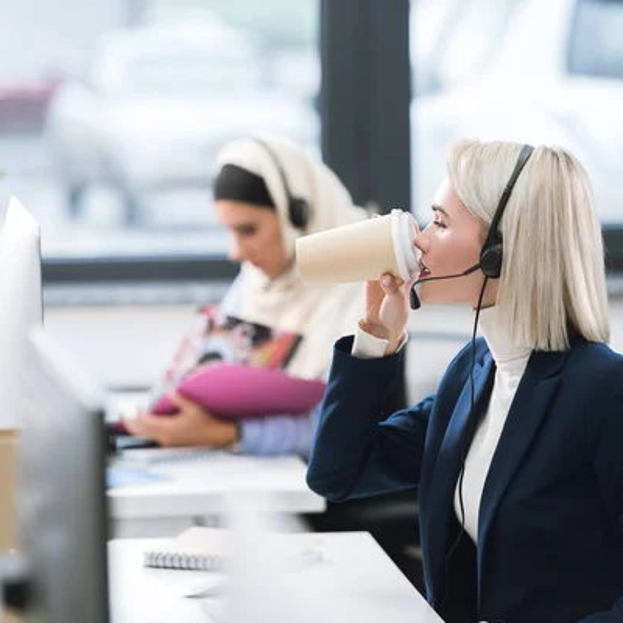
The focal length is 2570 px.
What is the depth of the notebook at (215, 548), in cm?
332.5
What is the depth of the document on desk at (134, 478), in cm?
403.8
